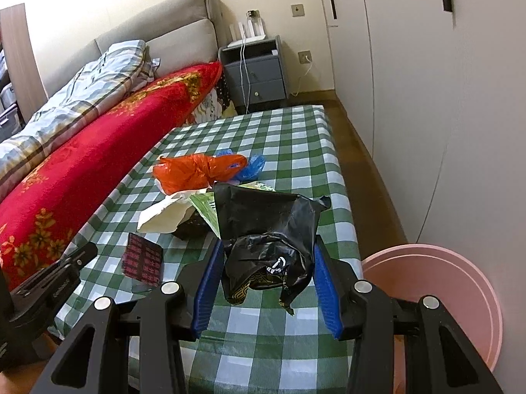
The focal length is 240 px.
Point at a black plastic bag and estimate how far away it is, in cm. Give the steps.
Location: (266, 229)
Edge pixels: (260, 289), (273, 192)
Apparent size = √((273 - 260)² + (289 - 192)²) = 98 px
Actual size ≈ 5.2 cm
Distance from the camera = focal length × actual size / apparent size = 240 × 5.2 / 98 = 12.7 cm
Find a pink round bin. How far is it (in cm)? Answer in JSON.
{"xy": [408, 271], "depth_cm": 28.8}
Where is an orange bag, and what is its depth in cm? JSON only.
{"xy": [189, 172], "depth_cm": 34.2}
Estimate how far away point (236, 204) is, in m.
0.127
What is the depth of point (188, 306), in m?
0.070
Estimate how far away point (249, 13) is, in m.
1.241
